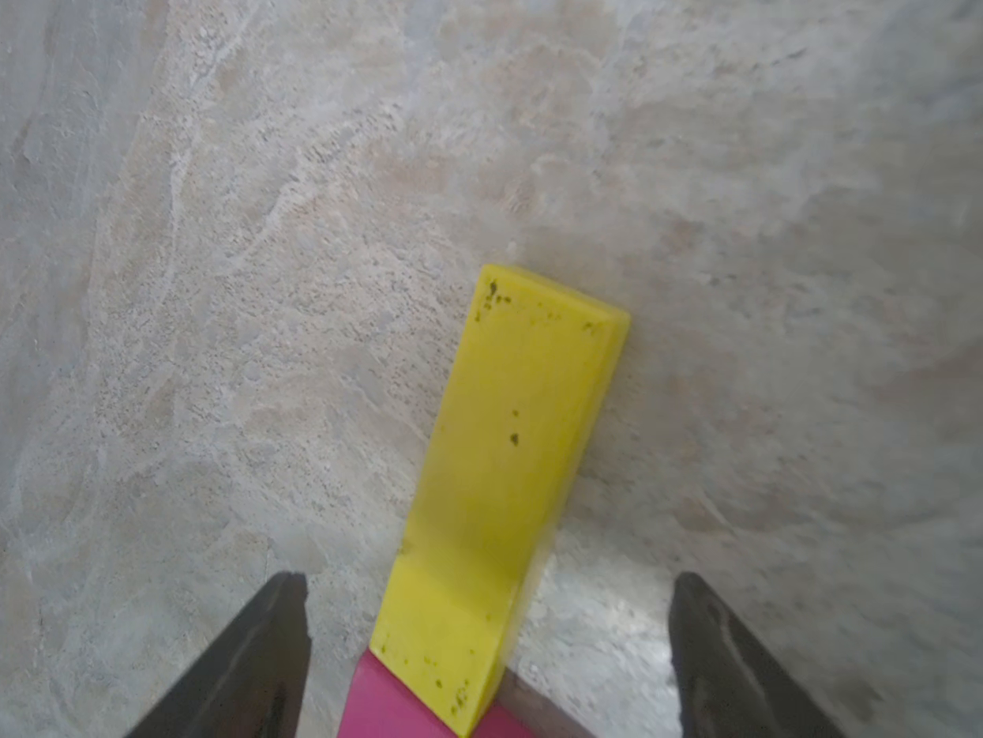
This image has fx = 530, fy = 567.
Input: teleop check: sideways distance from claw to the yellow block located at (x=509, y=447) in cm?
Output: 0.5 centimeters to the right
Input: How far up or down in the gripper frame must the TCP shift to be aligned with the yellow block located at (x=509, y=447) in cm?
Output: 1.4 centimeters up
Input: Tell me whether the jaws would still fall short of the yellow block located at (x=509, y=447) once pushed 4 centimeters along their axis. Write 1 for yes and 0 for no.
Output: 0
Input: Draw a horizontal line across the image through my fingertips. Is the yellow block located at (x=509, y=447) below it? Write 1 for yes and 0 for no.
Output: 0
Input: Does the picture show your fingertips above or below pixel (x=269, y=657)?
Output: above
